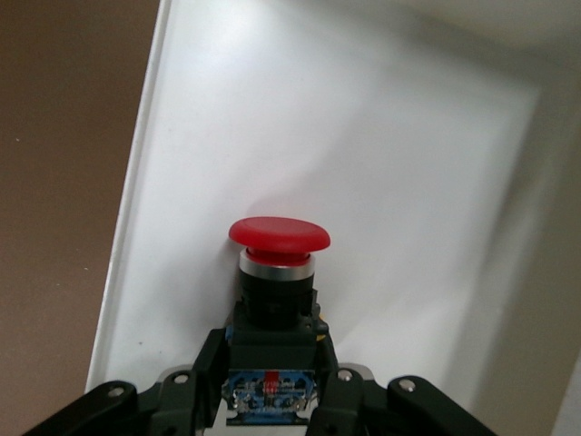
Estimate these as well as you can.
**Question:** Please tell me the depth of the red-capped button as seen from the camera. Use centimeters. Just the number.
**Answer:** 12.5

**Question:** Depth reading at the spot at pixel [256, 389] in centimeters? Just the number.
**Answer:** 13.2

